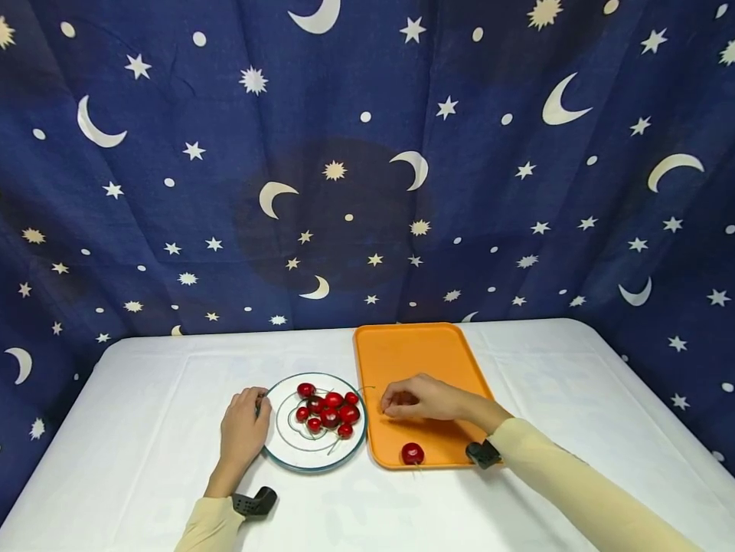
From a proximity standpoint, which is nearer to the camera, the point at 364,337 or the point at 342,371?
the point at 342,371

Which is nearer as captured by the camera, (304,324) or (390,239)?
(390,239)

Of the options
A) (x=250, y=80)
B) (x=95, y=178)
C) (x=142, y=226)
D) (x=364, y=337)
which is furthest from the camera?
(x=364, y=337)

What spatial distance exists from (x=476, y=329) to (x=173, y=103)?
68.7 cm

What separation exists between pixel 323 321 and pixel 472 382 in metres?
0.305

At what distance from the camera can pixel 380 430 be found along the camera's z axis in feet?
1.885

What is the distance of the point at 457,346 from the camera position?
0.727 meters

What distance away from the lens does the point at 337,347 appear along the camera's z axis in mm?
712

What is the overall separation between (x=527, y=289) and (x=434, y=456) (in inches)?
15.82

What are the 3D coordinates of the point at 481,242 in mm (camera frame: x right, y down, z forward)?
(193, -63, 652)

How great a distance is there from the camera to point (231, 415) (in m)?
0.539

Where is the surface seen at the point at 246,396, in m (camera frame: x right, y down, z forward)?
(-0.195, 0.218, 0.561)

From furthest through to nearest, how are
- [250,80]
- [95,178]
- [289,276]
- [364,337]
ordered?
[364,337]
[289,276]
[95,178]
[250,80]

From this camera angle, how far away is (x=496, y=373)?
27.01 inches

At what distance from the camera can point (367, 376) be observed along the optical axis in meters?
0.651

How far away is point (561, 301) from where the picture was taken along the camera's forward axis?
0.796 meters

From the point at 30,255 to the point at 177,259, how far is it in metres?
0.246

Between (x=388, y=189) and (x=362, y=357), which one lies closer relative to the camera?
(x=388, y=189)

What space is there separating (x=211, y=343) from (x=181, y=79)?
1.753ft

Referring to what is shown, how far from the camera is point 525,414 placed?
2.007ft

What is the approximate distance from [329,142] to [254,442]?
49.0cm

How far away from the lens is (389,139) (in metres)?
0.508

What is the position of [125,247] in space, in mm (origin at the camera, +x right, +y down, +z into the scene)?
(-401, -52, 547)
